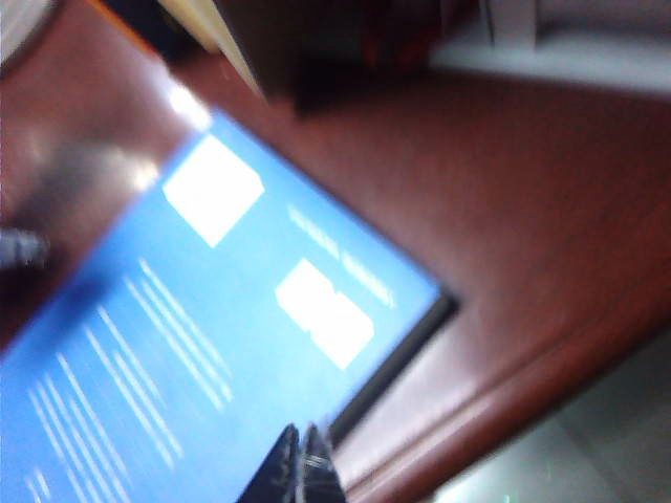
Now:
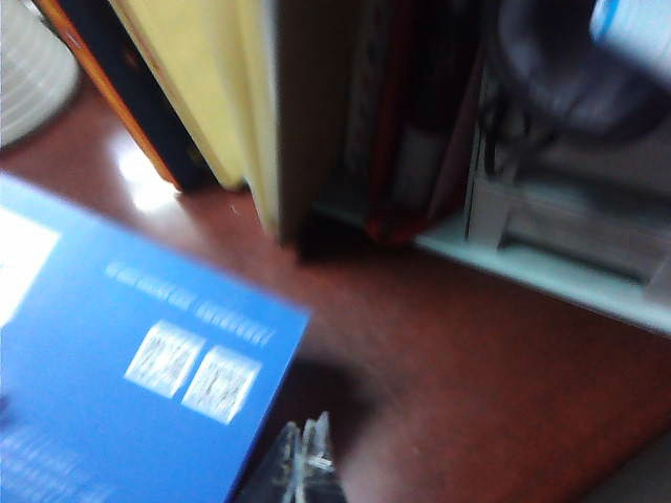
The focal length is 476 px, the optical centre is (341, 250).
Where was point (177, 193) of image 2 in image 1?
[166, 69]
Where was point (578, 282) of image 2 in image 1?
[649, 66]
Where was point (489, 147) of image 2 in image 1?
out of view
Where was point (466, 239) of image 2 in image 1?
[491, 44]
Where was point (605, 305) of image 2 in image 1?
out of view
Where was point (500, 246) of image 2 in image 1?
[537, 41]
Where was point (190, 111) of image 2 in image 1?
out of view
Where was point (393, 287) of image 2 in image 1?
[406, 125]
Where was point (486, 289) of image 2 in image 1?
[524, 103]
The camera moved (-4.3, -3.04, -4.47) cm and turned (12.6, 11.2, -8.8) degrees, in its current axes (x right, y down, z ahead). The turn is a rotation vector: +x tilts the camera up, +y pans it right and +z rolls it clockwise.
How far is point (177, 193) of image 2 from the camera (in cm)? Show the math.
Same point in image 1: (166, 69)
Lens distortion: small
Without the rotation = (166, 69) rotated by (-12.6, -11.2, 8.8) degrees = (91, 139)
Disparity in x = 91 - 177 = -86 px
Pixels from centre = 91 - 341 = -250 px
Depth = (focal length · move right - pixels from centre · move ahead) / disparity = (476 · (-4.3) - (-250) · (-4.47)) / (-86) = (-2046.8 - 1117.5) / (-86) = -3164.3 / (-86) = 36.8 cm
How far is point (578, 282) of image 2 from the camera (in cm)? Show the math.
Same point in image 1: (649, 66)
Lens distortion: small
Without the rotation = (649, 66) rotated by (-12.6, -11.2, 8.8) degrees = (533, 225)
Disparity in y = 225 - 282 = -57 px
Pixels from centre = 225 - 250 = -25 px
Depth = (focal length · move down - pixels from centre · move ahead) / disparity = (476 · (-3.04) - (-25) · (-4.47)) / (-57) = (-1447.04 - 111.75) / (-57) = -1558.79 / (-57) = 27.3 cm
